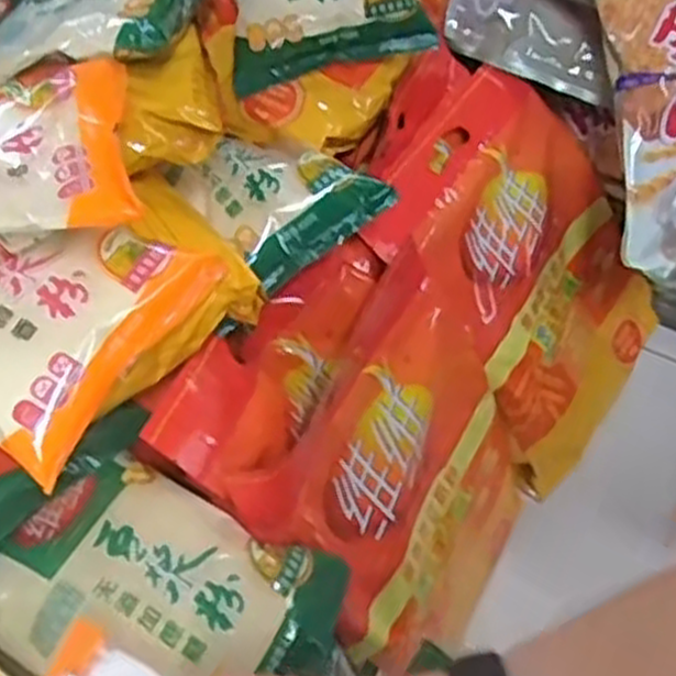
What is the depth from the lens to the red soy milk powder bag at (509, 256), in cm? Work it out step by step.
Opposite edges: (425, 125), (612, 403)
Physical size parallel to the image plane ≈ 29.8 cm
Size in the image = √((612 − 425)² + (403 − 125)²) = 335 px
Focal length ≈ 870 px
Depth = focal length × physical size / size in the image = 870 × 29.8 / 335 = 77.4 cm
